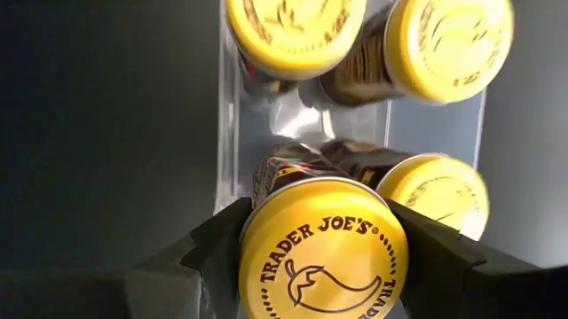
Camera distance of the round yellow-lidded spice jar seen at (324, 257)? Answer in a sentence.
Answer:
The round yellow-lidded spice jar seen at (324, 257) appears at a camera distance of 7.7 centimetres.
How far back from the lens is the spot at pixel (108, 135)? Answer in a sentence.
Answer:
The spot at pixel (108, 135) has a depth from the camera of 20.3 centimetres.
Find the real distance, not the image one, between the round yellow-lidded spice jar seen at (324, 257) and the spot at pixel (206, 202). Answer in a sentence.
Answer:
The 3D distance between the round yellow-lidded spice jar seen at (324, 257) and the spot at pixel (206, 202) comes to 16.1 centimetres.
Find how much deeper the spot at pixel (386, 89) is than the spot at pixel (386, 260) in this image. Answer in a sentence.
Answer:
Behind the spot at pixel (386, 260), at a greater camera distance, sits the spot at pixel (386, 89), by 5.6 centimetres.
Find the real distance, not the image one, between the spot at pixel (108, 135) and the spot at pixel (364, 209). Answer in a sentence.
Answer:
The estimated distance from the spot at pixel (364, 209) to the spot at pixel (108, 135) is 19.7 centimetres.
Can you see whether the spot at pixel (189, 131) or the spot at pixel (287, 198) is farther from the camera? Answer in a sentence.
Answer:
Looking at the spot at pixel (189, 131) and the spot at pixel (287, 198), the one further back is the spot at pixel (189, 131).
